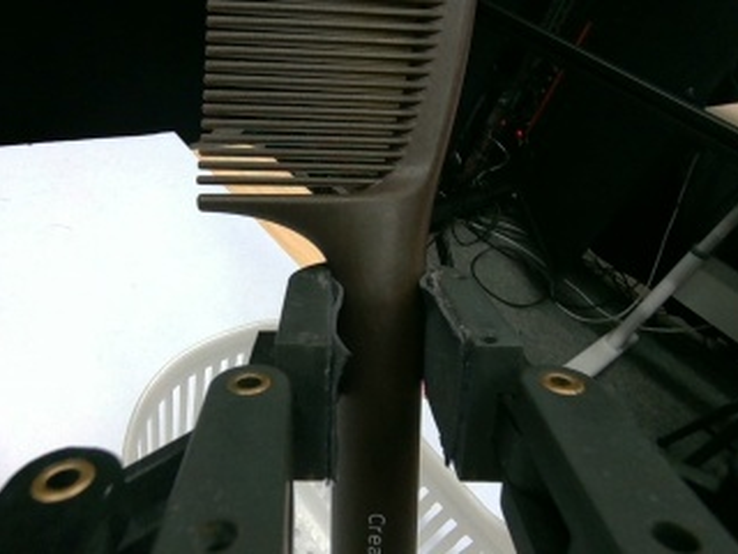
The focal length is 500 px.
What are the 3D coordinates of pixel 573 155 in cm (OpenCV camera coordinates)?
(60.6, -36.2, 153.3)

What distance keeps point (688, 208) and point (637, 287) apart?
29.0 cm

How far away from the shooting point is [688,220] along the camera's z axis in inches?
56.21

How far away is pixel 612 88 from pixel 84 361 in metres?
0.869

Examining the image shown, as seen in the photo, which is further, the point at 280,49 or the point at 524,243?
the point at 524,243

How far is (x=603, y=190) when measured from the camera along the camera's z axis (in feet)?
4.627

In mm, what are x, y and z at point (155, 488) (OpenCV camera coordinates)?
(-27, 27, 62)

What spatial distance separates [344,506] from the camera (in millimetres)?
94

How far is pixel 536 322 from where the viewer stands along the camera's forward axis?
1518 mm

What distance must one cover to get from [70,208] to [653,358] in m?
1.631

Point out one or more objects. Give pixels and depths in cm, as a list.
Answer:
- brown comb [356, 174]: 8.8 cm

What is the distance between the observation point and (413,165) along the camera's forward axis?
0.088 metres

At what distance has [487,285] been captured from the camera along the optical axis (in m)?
1.583

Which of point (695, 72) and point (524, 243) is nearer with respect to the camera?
point (695, 72)

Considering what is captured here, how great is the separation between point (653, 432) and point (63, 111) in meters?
1.442

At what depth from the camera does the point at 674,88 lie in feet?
4.060

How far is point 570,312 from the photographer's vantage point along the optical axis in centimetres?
161.0

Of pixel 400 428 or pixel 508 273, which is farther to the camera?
pixel 508 273
